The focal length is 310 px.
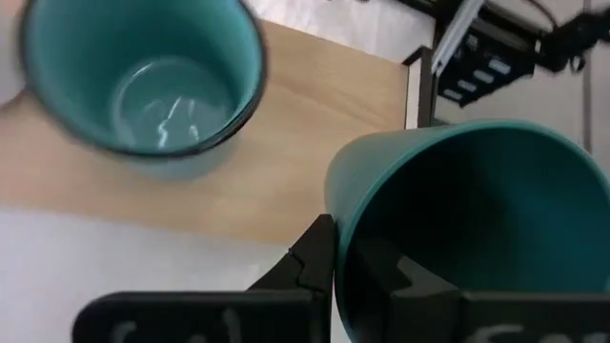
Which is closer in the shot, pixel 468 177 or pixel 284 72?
pixel 468 177

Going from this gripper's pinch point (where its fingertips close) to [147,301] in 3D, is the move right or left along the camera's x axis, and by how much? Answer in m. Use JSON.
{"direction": "left", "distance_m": 0.029}

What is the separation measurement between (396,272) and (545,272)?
0.285 feet

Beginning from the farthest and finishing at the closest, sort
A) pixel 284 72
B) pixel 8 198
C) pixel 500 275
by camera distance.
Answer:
pixel 284 72 > pixel 8 198 > pixel 500 275

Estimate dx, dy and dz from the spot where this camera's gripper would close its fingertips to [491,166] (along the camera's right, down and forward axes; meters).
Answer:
(0.065, -0.022, 0.015)

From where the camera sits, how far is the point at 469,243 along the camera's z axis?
14.3cm

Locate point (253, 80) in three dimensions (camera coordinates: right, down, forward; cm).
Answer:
(-2.9, -5.1, 16.6)

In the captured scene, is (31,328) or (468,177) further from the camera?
(31,328)

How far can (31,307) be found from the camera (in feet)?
0.69

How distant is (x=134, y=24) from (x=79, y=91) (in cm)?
5.2

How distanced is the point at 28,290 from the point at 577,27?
0.85m

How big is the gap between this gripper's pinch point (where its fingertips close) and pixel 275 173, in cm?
17.9

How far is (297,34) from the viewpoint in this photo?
29.8 centimetres

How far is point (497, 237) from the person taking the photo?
0.13m

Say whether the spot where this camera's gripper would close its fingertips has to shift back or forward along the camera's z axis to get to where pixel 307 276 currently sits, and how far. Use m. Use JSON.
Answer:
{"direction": "back", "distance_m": 0.046}

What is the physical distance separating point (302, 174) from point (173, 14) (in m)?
0.16

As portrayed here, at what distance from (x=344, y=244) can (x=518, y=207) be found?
0.09 metres

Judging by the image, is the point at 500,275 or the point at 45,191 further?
the point at 45,191

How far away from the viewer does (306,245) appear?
80 millimetres

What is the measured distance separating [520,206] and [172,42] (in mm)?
223

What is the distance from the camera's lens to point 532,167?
10.9cm

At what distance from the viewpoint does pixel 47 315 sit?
0.694 feet

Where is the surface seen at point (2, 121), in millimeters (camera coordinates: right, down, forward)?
(-206, -36, 206)

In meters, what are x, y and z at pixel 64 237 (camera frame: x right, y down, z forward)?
(-0.176, 0.046, 0.220)

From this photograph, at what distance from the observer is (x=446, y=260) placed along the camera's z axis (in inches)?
5.72

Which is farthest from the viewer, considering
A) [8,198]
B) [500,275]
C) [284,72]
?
[284,72]

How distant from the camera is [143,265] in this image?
9.40 inches
